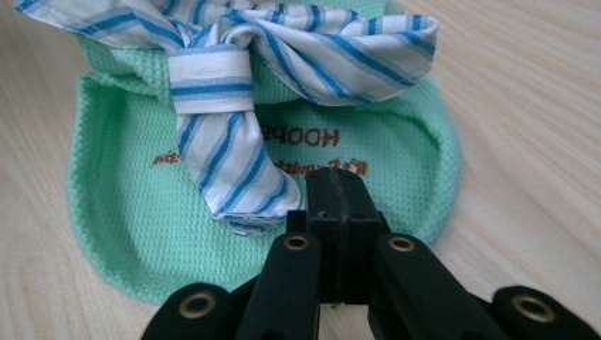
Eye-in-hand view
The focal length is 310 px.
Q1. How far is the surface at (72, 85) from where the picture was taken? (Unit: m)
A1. Approximately 0.174 m.

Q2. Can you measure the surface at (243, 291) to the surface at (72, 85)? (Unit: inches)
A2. Close to 7.0 in.

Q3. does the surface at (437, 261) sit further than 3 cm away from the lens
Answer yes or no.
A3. yes

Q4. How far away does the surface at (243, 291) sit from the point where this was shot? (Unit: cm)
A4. It's about 6.4 cm away.

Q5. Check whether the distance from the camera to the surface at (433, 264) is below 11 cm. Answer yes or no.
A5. yes

